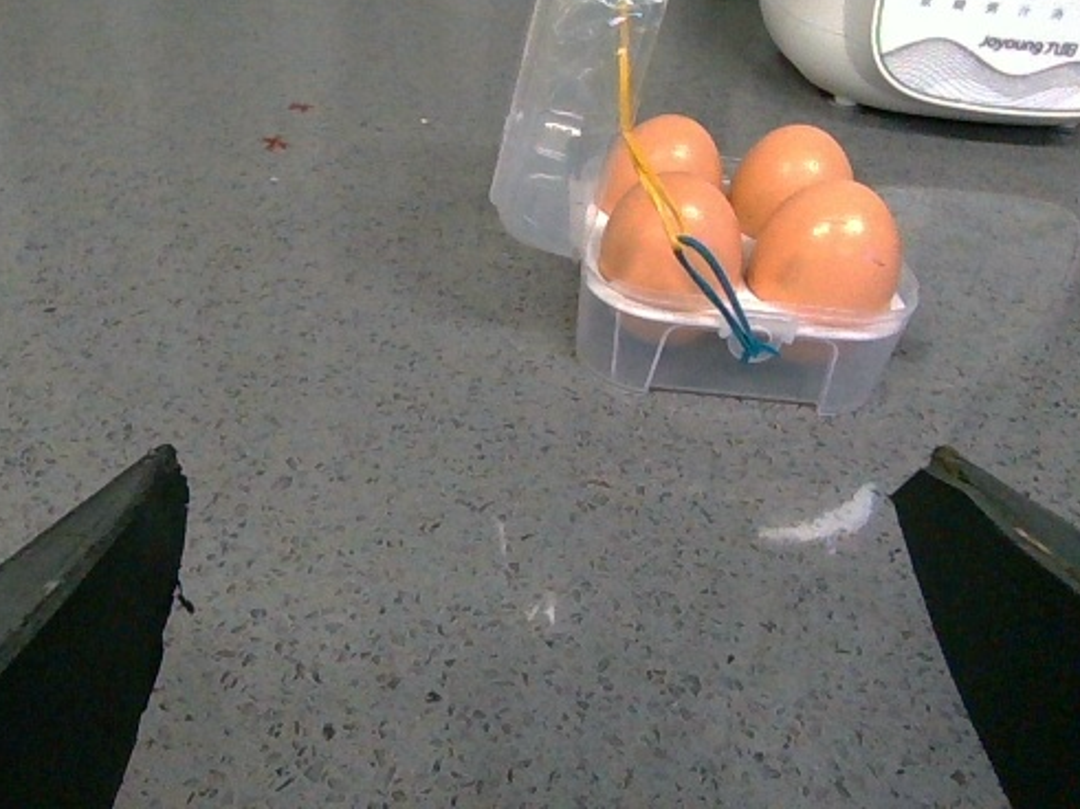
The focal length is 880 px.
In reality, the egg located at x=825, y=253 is 4 cm wide.
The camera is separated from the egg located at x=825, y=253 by 25 cm.
